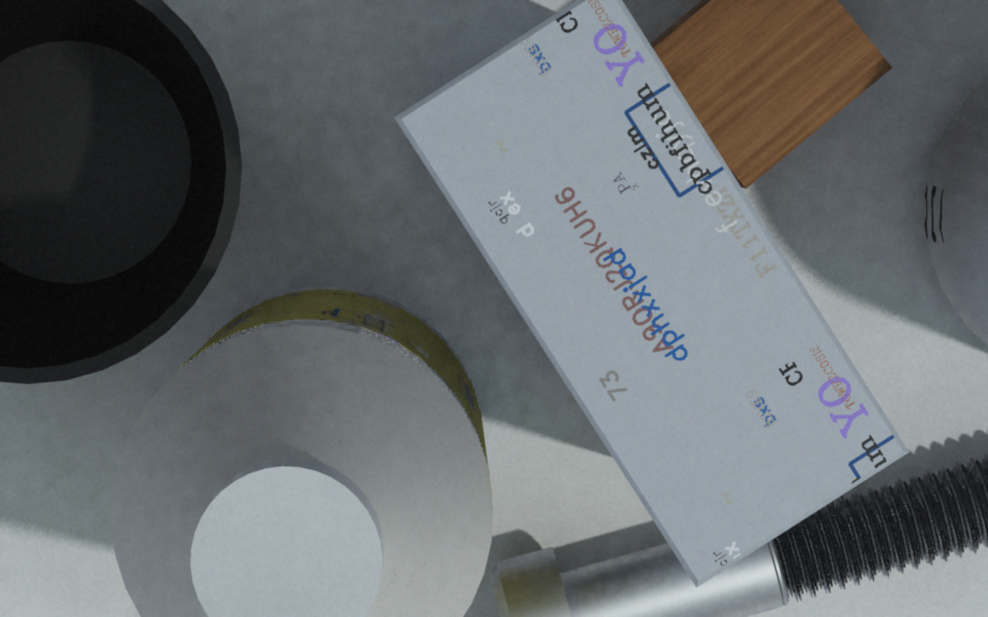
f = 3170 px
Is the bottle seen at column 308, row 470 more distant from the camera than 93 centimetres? No
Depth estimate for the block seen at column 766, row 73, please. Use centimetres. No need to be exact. 63
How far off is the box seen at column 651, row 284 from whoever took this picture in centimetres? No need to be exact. 50
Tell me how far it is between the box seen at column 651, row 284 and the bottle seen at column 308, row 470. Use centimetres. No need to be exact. 6
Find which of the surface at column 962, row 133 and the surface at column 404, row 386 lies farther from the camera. surface at column 962, row 133
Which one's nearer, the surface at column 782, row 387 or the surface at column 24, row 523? surface at column 782, row 387
